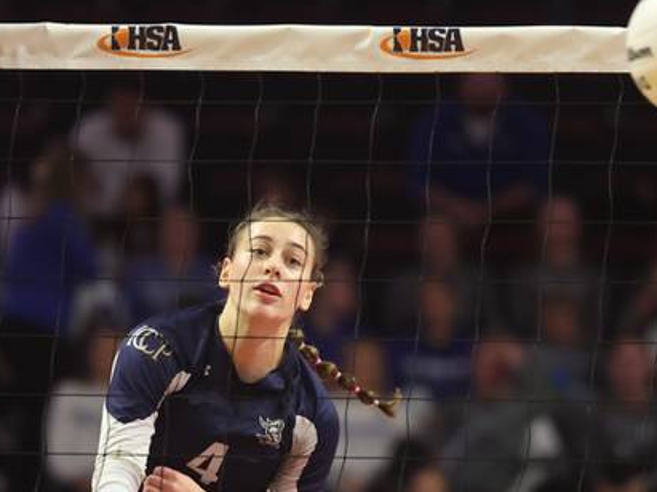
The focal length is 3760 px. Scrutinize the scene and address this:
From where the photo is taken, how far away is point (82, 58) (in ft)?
38.1

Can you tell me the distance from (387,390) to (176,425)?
945cm

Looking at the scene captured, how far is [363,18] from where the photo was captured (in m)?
23.9

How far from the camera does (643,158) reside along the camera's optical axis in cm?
2255

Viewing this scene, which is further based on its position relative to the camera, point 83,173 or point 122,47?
point 83,173

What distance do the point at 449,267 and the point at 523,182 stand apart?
172 cm

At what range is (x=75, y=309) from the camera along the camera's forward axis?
21101 mm

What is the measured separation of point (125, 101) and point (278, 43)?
10.9 meters

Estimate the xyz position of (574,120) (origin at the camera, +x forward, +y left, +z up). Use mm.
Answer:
(22953, -1500, 764)

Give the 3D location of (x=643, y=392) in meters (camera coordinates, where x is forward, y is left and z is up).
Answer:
(20.18, -1.69, -0.78)

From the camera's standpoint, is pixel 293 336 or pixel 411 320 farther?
pixel 411 320

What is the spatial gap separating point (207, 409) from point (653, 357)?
975 cm

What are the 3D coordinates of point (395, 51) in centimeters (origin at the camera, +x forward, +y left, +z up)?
(1162, -21, 60)

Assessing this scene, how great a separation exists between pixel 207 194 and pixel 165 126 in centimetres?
69

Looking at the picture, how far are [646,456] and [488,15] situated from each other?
179 inches

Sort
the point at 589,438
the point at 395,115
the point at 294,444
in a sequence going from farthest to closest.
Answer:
the point at 395,115, the point at 589,438, the point at 294,444

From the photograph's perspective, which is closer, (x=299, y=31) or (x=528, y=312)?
(x=299, y=31)

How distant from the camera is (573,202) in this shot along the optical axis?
72.5 ft

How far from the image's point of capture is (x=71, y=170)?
20.2 metres

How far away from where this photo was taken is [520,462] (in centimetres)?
1886

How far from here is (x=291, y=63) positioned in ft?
38.2

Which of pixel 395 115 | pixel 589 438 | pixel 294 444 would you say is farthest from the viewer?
pixel 395 115

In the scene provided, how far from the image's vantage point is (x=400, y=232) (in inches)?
886
